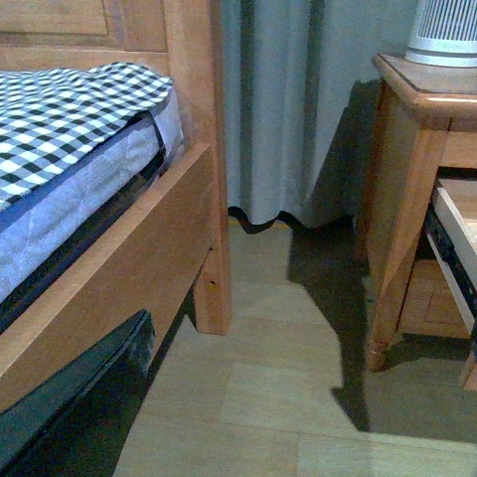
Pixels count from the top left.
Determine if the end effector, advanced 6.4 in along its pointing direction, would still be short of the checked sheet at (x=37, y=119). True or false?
True
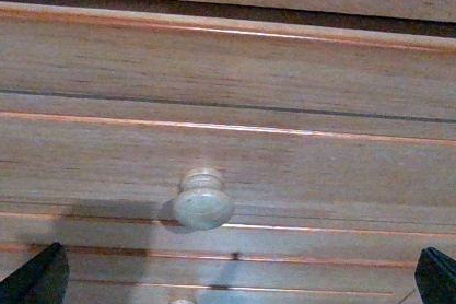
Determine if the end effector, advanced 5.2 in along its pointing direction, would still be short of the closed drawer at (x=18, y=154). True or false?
False
